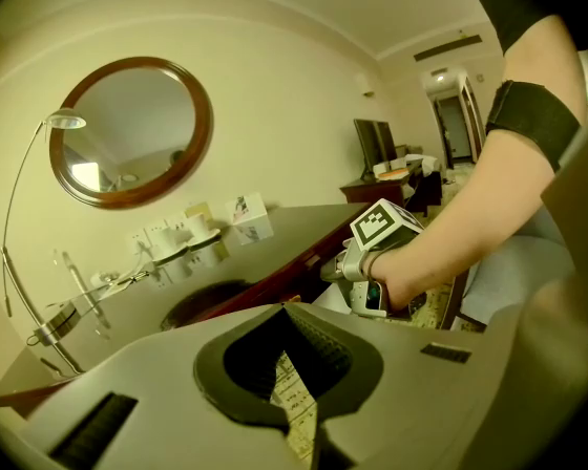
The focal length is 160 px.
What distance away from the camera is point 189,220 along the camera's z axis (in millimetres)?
524

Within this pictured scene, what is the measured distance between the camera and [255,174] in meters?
0.773

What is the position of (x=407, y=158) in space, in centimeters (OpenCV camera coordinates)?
(164.9, -105.5, 190.3)

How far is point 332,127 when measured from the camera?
1103 mm

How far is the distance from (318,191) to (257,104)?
0.662 m

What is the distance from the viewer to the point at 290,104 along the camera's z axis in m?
0.857

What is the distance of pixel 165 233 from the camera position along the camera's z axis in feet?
1.566

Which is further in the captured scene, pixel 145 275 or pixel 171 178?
pixel 171 178

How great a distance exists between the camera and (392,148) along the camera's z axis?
1.426 meters

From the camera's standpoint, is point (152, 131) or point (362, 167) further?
point (362, 167)

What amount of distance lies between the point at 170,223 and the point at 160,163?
26.9cm

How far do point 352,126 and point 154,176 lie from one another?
5.167ft

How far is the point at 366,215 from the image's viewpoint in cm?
23.5

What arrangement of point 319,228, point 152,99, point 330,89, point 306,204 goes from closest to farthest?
1. point 319,228
2. point 152,99
3. point 306,204
4. point 330,89

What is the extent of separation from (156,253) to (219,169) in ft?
1.551

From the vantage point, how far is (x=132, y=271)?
422 mm

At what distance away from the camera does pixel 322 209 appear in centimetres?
49.5

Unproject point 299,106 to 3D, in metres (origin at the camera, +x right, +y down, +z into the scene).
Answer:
(0.057, -0.876, 0.902)

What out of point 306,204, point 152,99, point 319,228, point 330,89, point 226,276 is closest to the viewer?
point 226,276

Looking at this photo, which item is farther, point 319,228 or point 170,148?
point 170,148

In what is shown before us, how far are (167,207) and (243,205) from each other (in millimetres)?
330

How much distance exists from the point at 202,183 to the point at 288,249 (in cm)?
57.3

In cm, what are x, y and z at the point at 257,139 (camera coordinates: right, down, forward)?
(-18.8, -51.9, 75.7)
